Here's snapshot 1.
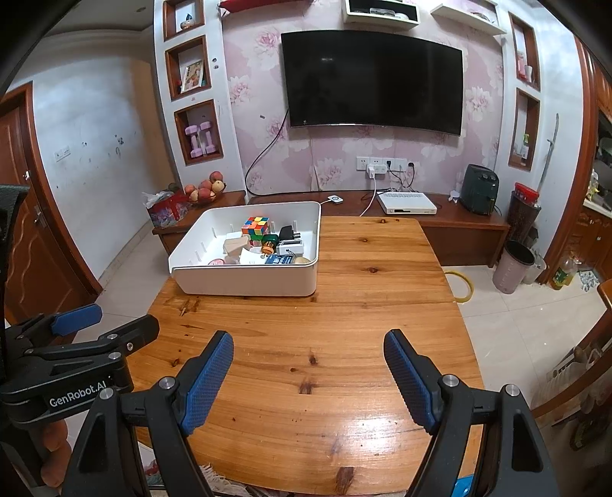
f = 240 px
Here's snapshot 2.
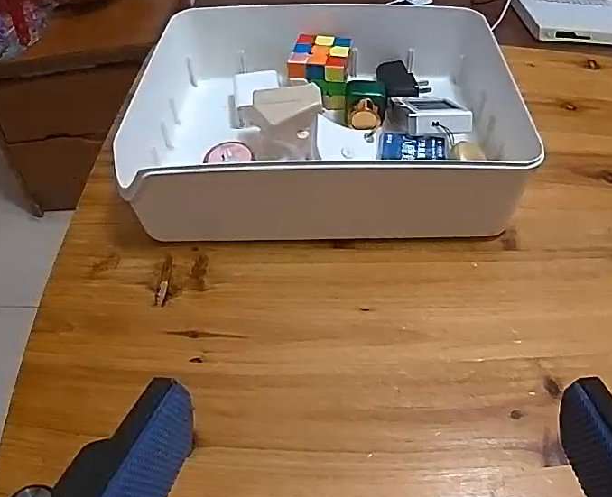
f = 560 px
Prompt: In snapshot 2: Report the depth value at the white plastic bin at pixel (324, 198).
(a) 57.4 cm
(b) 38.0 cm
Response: b

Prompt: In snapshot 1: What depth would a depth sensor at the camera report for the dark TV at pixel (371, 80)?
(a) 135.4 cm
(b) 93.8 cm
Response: b

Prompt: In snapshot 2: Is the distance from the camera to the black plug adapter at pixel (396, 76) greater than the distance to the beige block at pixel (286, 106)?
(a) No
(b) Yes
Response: b

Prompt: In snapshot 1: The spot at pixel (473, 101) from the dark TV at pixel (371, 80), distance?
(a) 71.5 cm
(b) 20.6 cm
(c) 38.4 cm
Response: a

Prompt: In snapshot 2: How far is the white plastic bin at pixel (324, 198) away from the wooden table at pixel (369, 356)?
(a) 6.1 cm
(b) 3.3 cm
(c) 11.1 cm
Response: c

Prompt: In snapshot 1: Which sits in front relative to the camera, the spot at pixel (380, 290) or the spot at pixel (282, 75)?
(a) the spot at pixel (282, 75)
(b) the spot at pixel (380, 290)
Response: b

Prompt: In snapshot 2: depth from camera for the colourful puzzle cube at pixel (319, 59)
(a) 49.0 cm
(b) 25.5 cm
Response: a

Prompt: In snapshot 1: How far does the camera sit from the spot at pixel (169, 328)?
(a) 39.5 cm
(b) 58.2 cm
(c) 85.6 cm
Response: a

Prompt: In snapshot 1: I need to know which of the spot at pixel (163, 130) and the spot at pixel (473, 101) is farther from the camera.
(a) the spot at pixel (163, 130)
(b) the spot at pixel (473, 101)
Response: a

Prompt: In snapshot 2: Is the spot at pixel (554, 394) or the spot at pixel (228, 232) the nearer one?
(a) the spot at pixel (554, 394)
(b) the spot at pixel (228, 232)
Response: a

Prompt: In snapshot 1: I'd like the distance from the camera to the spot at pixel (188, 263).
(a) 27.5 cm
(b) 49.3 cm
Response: b

